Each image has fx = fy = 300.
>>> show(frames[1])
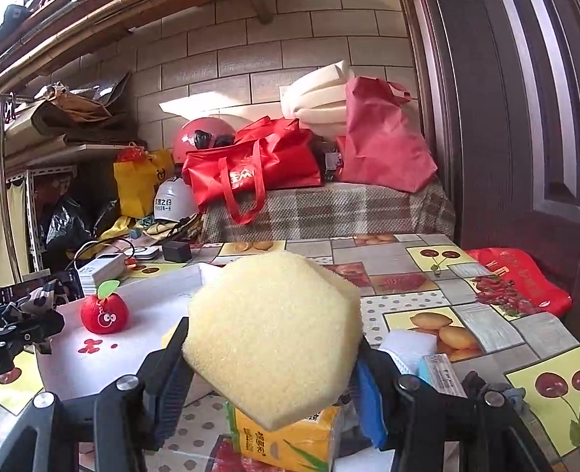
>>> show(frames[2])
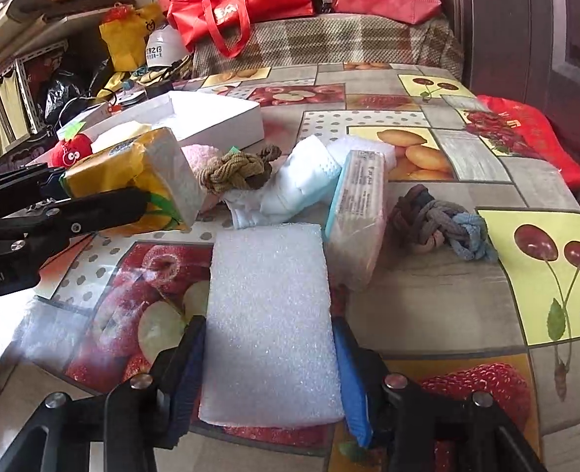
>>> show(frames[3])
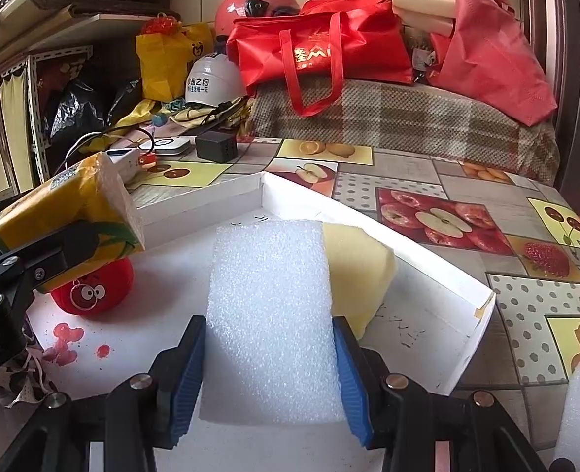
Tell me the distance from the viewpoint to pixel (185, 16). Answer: 33.5 inches
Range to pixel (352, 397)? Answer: 3.1 inches
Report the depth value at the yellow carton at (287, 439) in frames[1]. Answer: 6.2 inches
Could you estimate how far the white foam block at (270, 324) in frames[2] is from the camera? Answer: 4.3 inches
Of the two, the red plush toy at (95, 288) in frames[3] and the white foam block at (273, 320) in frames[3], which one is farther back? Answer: the red plush toy
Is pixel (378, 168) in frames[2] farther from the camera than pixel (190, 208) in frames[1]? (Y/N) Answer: N
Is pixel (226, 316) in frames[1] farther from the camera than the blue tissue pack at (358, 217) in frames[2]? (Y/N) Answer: N
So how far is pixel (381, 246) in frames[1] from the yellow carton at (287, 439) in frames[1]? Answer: 21.1 inches
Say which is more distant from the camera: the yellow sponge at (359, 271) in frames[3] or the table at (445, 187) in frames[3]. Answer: the table
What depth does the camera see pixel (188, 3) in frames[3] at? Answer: 32.3 inches
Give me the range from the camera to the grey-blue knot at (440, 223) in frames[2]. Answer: 6.2 inches
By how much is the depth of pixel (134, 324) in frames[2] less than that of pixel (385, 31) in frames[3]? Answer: 14.1 inches
